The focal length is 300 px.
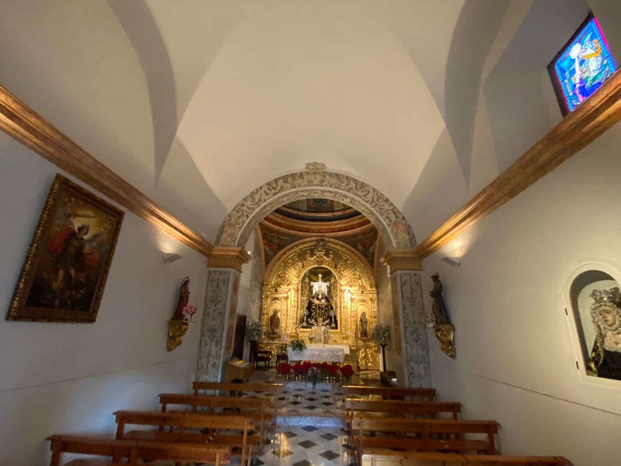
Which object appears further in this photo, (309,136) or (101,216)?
(309,136)

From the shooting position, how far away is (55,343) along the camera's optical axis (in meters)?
3.26

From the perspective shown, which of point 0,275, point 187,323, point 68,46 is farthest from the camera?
point 187,323

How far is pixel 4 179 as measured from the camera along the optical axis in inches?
107

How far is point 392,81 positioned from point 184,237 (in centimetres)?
485

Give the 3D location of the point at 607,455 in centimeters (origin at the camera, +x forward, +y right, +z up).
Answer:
(239, 242, -181)

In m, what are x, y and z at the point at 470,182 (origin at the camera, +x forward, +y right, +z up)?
(4.68, 2.54, 0.80)

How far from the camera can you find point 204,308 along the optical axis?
23.0 ft

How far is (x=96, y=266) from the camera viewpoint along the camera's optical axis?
149 inches

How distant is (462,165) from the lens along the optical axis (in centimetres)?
470

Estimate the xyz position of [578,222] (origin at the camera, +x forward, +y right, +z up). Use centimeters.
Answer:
(276, 252, 10)

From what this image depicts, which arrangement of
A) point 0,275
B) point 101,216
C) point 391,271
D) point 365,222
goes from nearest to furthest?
1. point 0,275
2. point 101,216
3. point 391,271
4. point 365,222

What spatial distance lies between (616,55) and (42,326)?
5.70 m

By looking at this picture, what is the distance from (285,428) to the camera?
18.9 ft

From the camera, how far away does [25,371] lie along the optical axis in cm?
290

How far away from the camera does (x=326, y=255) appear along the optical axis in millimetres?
14295

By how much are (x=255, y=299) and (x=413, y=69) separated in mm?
10938

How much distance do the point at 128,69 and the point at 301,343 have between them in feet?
29.7

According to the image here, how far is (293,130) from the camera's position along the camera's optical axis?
6.33 m

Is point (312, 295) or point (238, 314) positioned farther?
point (312, 295)

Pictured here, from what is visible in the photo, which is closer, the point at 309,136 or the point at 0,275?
the point at 0,275

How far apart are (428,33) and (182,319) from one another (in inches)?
241

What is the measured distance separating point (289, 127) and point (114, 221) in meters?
3.73
